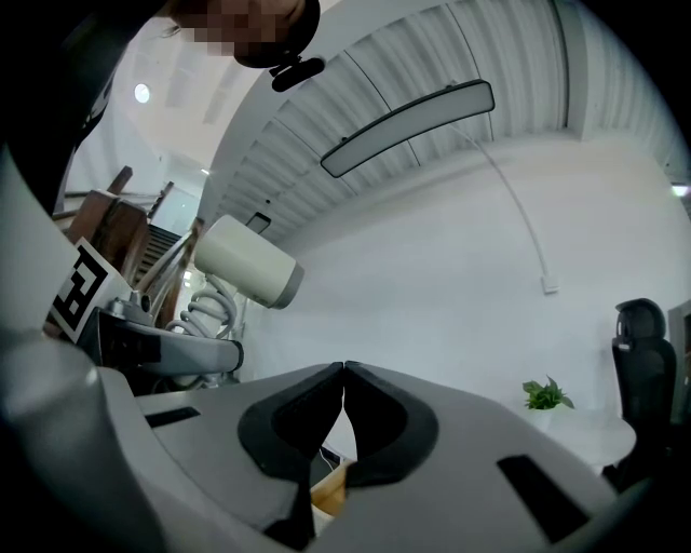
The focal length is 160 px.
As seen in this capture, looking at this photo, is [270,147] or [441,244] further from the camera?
[270,147]

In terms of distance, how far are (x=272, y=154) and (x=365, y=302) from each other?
1.799 m

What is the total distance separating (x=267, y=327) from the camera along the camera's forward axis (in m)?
2.252

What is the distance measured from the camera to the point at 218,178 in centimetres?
145.2

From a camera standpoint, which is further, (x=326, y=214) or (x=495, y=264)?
(x=326, y=214)

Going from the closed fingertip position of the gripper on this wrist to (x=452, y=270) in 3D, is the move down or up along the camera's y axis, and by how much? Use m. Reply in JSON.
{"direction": "up", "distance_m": 0.095}

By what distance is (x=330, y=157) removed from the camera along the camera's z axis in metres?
1.085

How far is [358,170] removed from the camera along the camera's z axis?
1641mm

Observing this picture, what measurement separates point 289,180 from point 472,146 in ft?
6.759

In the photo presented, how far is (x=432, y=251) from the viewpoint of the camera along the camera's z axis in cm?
111.5

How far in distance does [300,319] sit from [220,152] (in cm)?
197.0

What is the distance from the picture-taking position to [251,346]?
2449mm

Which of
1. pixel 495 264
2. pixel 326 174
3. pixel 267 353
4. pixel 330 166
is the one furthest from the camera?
pixel 267 353

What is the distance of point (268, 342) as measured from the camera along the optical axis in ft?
6.877

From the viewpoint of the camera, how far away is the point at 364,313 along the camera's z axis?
4.275ft

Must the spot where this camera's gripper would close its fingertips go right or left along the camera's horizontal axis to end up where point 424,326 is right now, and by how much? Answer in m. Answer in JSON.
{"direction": "right", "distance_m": 0.506}

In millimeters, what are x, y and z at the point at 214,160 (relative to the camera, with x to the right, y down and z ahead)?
(-1364, -1196, 1178)

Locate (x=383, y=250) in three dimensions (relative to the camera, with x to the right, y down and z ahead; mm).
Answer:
(321, -236, 1406)

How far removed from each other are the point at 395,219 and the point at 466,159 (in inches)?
37.03

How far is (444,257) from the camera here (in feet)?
3.412

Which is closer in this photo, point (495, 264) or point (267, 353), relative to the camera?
point (495, 264)

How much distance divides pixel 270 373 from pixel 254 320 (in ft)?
3.841

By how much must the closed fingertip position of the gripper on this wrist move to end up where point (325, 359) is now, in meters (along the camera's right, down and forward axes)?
(-0.190, 0.692, 1.271)

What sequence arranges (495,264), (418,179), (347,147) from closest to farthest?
(495,264)
(347,147)
(418,179)

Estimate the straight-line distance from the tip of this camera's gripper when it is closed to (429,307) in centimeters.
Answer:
105.4

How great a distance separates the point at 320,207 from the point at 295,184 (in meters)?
0.519

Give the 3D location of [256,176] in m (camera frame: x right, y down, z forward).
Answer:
(-1.119, -1.235, 1.671)
